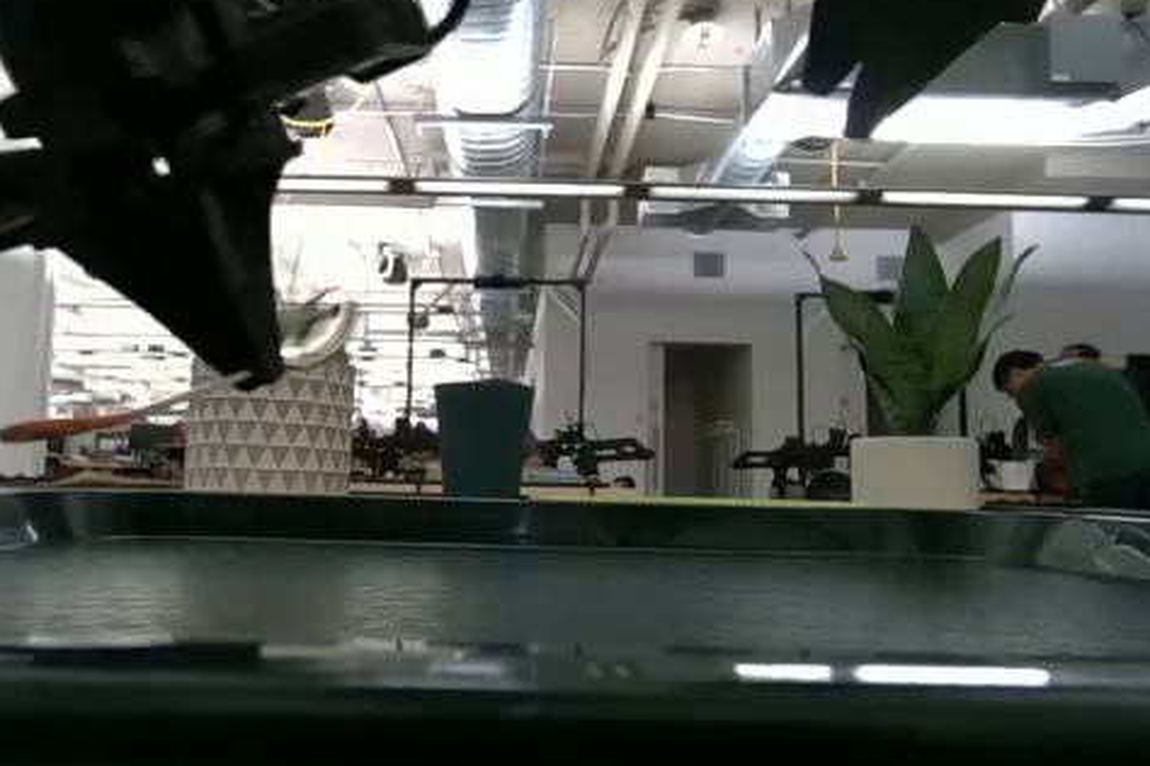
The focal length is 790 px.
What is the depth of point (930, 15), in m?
0.316
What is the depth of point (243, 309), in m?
0.252
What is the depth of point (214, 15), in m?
0.250
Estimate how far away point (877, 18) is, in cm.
26.8
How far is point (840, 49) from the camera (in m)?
0.276
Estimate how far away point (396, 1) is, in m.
0.212
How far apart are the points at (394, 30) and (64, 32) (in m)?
0.091
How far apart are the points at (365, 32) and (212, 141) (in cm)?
6.2
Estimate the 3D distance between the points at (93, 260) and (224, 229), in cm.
4.0
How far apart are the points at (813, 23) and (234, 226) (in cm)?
21.3
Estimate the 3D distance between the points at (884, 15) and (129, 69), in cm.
24.0
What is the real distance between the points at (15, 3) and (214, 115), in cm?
5.5
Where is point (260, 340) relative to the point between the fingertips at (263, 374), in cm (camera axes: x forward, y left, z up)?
-1.0, -0.2, 1.1
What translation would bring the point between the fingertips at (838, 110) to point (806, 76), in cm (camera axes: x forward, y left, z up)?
-2.2, 2.1, 0.4
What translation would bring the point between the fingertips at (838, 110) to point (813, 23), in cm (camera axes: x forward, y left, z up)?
-2.7, 2.0, 2.1
